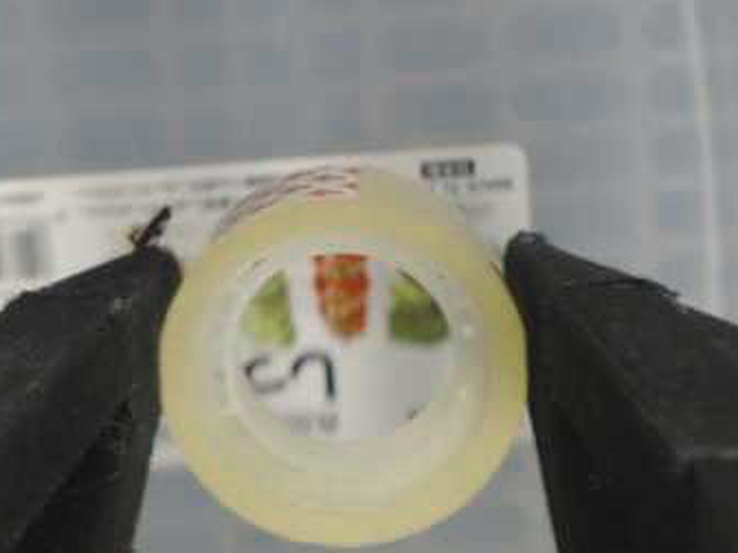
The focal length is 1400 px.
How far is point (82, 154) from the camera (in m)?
0.236
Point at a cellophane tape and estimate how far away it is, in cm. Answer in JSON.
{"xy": [345, 354], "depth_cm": 24.0}
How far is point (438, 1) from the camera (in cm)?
23.2
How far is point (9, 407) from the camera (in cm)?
11.2
